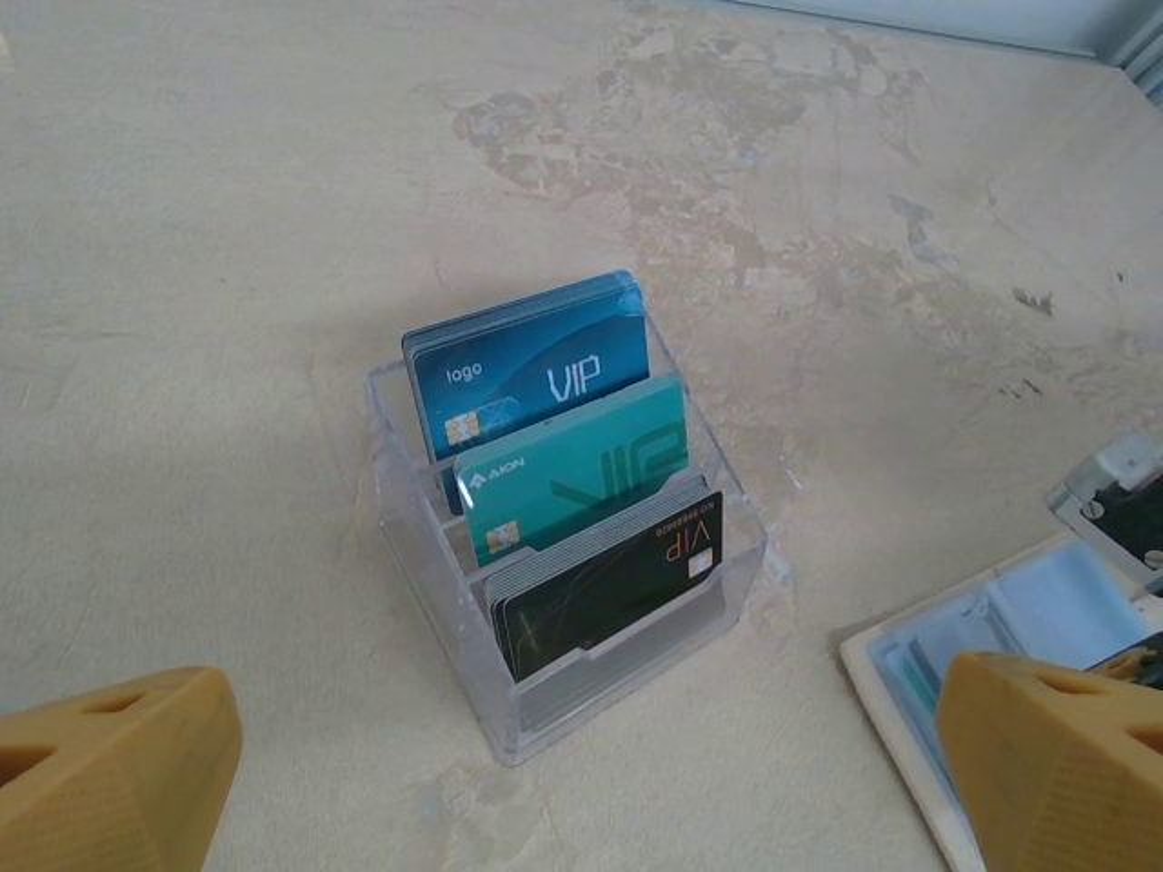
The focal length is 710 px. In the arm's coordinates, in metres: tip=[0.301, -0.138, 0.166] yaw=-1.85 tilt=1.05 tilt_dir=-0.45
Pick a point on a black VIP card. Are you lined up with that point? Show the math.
Black VIP card: at (591, 600)
Where the gripper would land, going straight down: (437, 797)
Offset right in the image ≈ 0.035 m
Offset up in the image ≈ 0.052 m
Image right, in the arm's axes = (cos(yaw), sin(yaw)) = (cos(-1.85), sin(-1.85)) = (-0.276, -0.961)
Image up, in the arm's axes = (-sin(yaw), cos(yaw)) = (0.961, -0.276)
Move = offset right × image right + offset up × image up = 0.035 × (-0.276, -0.961) + 0.052 × (0.961, -0.276) = (0.040, -0.048) m
New position = tip + move = (0.301, -0.138) + (0.040, -0.048) = (0.341, -0.186) m
Distance to move = √(0.040² + (-0.048)²) = 0.062 m
Lined up (within 0.02 m)? 0.062 ≥ 0.02, so no
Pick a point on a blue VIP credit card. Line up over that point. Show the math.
Blue VIP credit card: at (555, 476)
Where the gripper would land, going straight down: (437, 797)
Offset right in the image ≈ 0.021 m
Offset up in the image ≈ 0.088 m
Image right, in the arm's axes = (cos(yaw), sin(yaw)) = (cos(-1.85), sin(-1.85)) = (-0.276, -0.961)
Image up, in the arm's axes = (-sin(yaw), cos(yaw)) = (0.961, -0.276)
Move = offset right × image right + offset up × image up = 0.021 × (-0.276, -0.961) + 0.088 × (0.961, -0.276) = (0.079, -0.044) m
New position = tip + move = (0.301, -0.138) + (0.079, -0.044) = (0.380, -0.182) m
Distance to move = √(0.079² + (-0.044)²) = 0.090 m
Lined up already (within 0.02 m)? 0.090 ≥ 0.02, so no
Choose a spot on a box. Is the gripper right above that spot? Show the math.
Box: at (527, 716)
Where the gripper would land, going straight down: (437, 797)
Offset right in the image ≈ 0.023 m
Offset up in the image ≈ 0.022 m
Image right, in the arm's axes = (cos(yaw), sin(yaw)) = (cos(-1.85), sin(-1.85)) = (-0.276, -0.961)
Image up, in the arm's axes = (-sin(yaw), cos(yaw)) = (0.961, -0.276)
Move = offset right × image right + offset up × image up = 0.023 × (-0.276, -0.961) + 0.022 × (0.961, -0.276) = (0.015, -0.028) m
New position = tip + move = (0.301, -0.138) + (0.015, -0.028) = (0.316, -0.166) m
Distance to move = √(0.015² + (-0.028)²) = 0.032 m
Lined up (within 0.02 m)? 0.032 ≥ 0.02, so no
